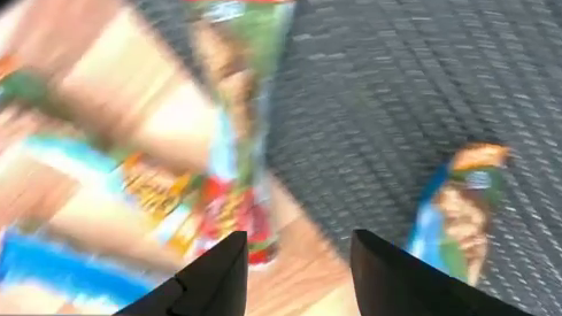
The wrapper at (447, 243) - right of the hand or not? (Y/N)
Y
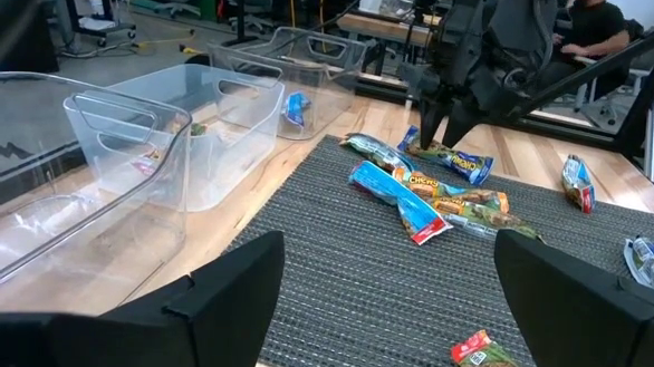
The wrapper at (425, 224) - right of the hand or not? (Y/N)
Y
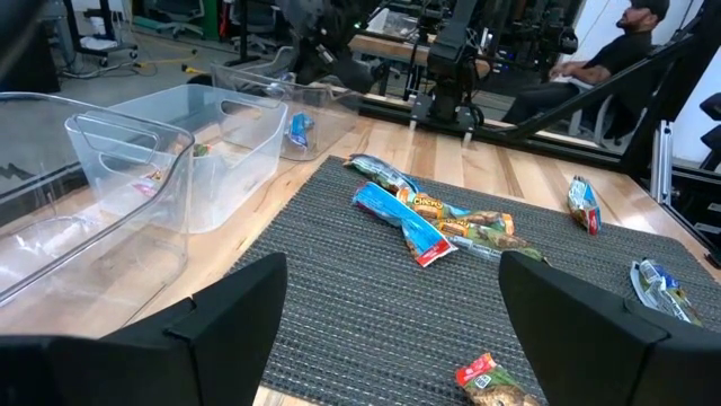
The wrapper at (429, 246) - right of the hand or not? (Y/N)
Y
